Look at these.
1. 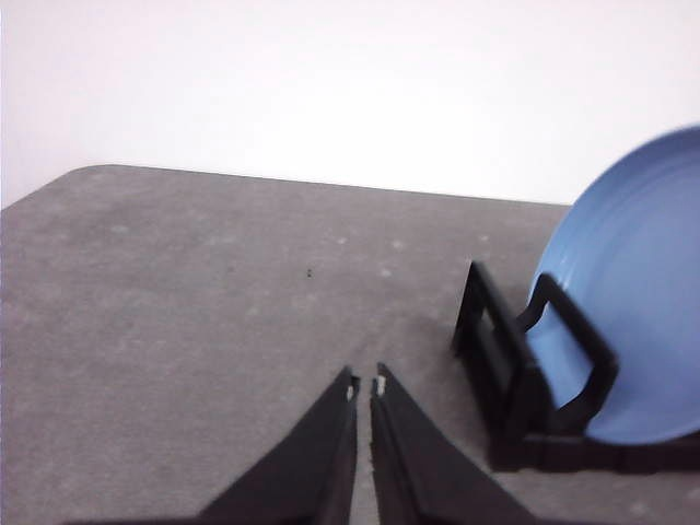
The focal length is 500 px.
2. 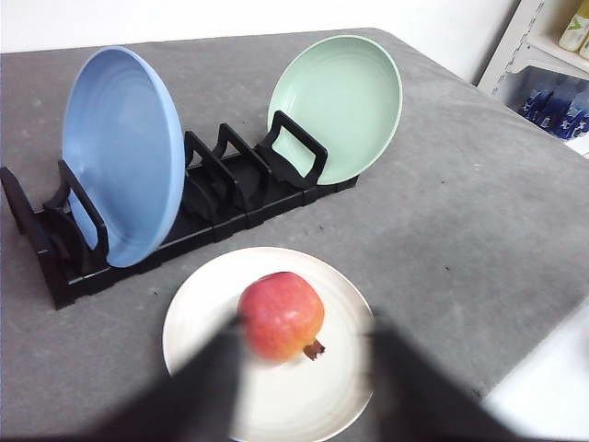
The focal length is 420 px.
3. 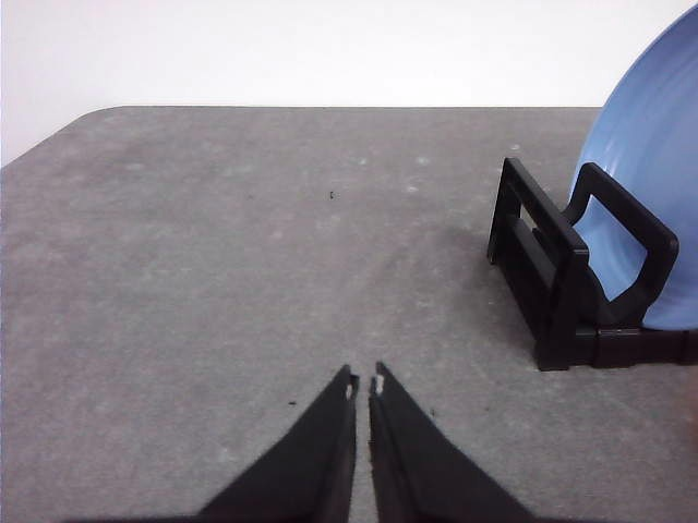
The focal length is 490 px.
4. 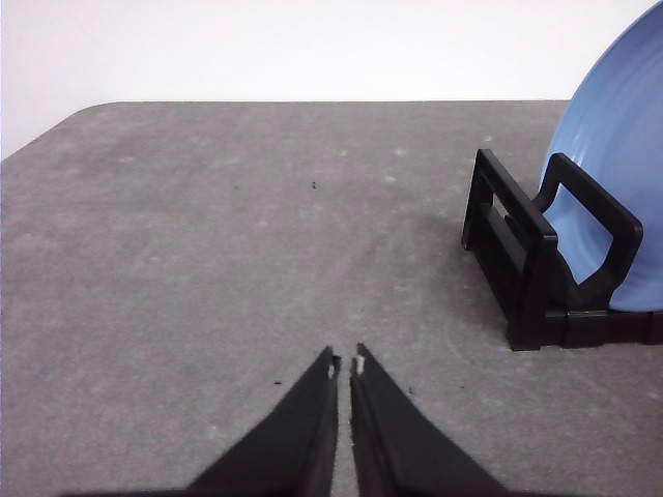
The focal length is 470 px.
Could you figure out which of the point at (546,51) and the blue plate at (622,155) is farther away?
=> The point at (546,51)
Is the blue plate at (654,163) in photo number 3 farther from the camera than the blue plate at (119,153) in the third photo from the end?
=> No
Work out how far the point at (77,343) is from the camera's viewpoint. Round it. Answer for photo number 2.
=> About 14 inches
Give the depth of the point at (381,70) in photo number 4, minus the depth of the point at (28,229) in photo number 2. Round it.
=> 13 inches
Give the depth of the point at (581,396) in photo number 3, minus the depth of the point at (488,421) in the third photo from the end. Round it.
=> 8 inches
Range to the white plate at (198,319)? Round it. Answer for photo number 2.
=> About 16 inches
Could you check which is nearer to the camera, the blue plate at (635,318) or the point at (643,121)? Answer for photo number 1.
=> The blue plate at (635,318)
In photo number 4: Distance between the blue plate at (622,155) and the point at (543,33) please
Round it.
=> About 16 inches
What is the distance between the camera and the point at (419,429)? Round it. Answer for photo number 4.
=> About 3 inches
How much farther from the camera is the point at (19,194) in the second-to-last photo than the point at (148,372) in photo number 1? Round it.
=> 5 inches
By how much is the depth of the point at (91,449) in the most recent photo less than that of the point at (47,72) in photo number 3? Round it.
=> 18 inches
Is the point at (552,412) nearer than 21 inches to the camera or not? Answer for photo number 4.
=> Yes
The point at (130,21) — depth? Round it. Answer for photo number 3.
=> About 25 inches
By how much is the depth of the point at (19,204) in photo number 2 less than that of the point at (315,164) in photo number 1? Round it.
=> 14 inches
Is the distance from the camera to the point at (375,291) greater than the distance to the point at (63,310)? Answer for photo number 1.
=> Yes
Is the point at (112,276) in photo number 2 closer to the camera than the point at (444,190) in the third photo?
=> Yes
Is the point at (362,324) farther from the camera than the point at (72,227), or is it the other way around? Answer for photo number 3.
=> The point at (72,227)
